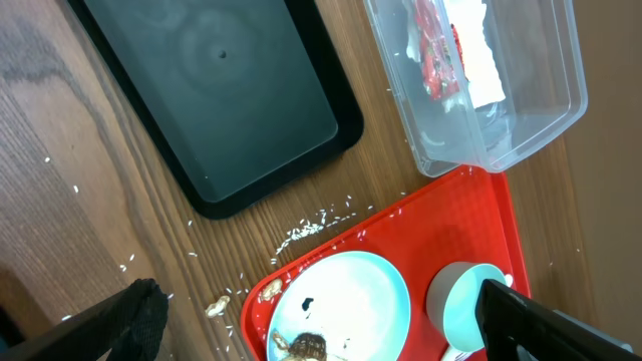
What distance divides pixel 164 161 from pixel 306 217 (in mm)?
155

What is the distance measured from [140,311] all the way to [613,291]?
79.2 centimetres

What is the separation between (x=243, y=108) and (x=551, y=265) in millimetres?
574

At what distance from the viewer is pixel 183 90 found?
0.992ft

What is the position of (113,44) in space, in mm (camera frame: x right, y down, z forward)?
(-179, -118, 278)

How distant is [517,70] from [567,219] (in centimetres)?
30.4

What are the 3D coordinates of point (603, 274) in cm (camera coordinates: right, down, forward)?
(51.9, 17.2, 59.3)

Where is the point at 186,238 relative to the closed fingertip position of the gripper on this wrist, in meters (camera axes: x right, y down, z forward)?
(-0.130, 0.022, 0.220)

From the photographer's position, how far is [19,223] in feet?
0.862

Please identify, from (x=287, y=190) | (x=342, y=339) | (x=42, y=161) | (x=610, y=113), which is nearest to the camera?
(x=42, y=161)

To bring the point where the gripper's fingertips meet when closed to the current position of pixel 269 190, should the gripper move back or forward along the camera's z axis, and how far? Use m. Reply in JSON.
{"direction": "forward", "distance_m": 0.241}

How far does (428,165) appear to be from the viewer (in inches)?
16.57

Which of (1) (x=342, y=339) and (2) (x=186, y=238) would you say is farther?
(1) (x=342, y=339)

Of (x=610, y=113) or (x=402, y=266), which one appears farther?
(x=610, y=113)

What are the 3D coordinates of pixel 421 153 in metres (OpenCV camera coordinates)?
(0.128, -0.035, 0.416)

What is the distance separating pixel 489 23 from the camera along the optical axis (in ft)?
1.400

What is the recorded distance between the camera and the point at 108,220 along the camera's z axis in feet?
0.944

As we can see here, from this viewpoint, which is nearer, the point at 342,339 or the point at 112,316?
the point at 112,316

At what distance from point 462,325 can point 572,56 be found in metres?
0.350

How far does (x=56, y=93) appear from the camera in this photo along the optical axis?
0.870 feet

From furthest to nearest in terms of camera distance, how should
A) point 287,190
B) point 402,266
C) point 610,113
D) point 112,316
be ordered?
point 610,113, point 402,266, point 287,190, point 112,316

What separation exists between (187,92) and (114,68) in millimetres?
60

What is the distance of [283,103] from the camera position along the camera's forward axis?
0.342m

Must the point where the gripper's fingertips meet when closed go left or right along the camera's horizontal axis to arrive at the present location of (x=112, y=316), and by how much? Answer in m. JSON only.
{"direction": "left", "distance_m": 0.046}

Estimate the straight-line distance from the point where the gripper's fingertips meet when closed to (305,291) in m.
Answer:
0.282

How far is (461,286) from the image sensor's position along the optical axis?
408 mm

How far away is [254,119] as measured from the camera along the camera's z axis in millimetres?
331
